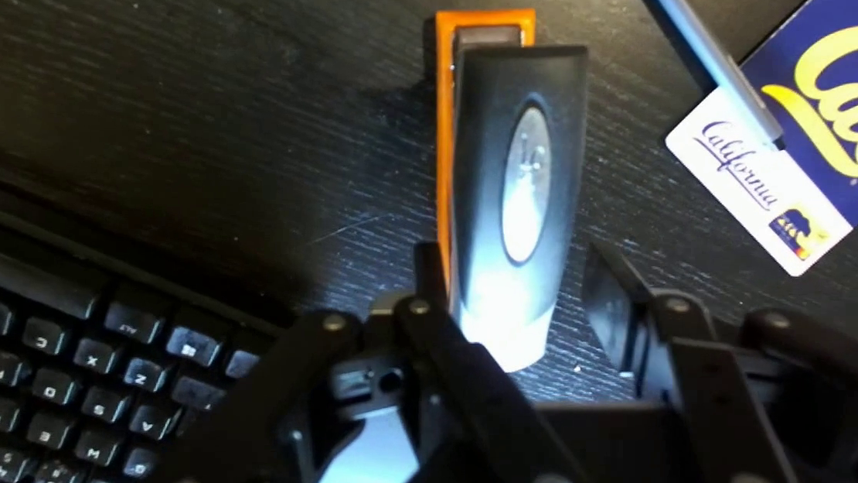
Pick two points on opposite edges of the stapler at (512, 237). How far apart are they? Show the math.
Physical span ~ 12.2 cm
Edges: (511, 10), (514, 370)
Span in pixels = sqrt((514 - 511)**2 + (370 - 10)**2) = 360 px
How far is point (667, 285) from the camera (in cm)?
25.3
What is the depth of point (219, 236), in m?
0.236
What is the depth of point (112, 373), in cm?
21.9
